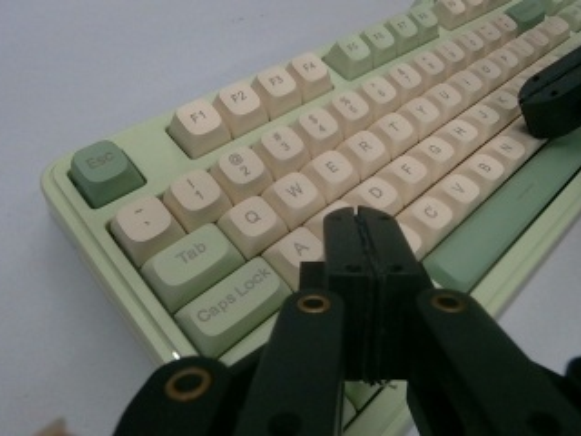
Input: From this vantage point, how far off is the keyboard near (311,153)?
Output: 15.7 cm
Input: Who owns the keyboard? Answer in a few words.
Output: Can't tell from the photo.
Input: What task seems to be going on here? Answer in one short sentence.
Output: A gripper seems to be reaching toward a keyboard, perhaps to press a key.
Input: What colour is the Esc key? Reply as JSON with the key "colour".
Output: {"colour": "green"}
Input: how far away is point (64,244) from the camera in this shot
Output: 16.0 cm
